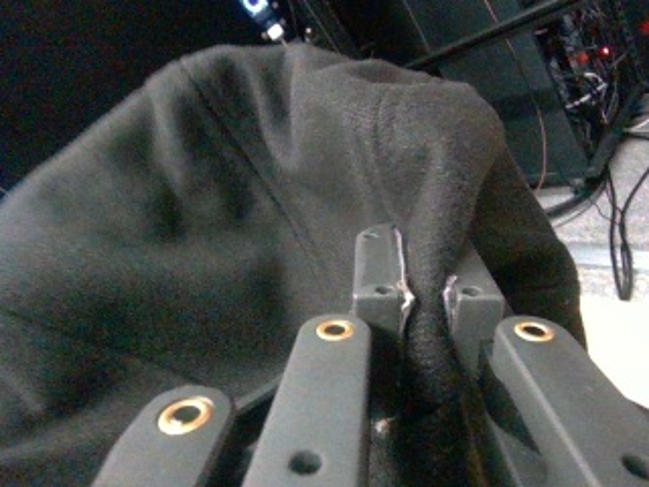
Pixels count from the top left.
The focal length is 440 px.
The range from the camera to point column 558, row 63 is 5.3 ft.
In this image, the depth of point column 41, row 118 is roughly 3.6 ft.
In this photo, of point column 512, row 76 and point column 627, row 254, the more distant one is point column 512, row 76.
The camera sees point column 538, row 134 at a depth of 5.1 ft.
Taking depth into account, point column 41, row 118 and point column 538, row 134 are 5.0 ft apart.
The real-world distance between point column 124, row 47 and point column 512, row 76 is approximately 3.9 ft.
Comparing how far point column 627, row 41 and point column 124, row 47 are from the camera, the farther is point column 627, row 41.
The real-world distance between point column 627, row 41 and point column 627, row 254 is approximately 3.3 ft.
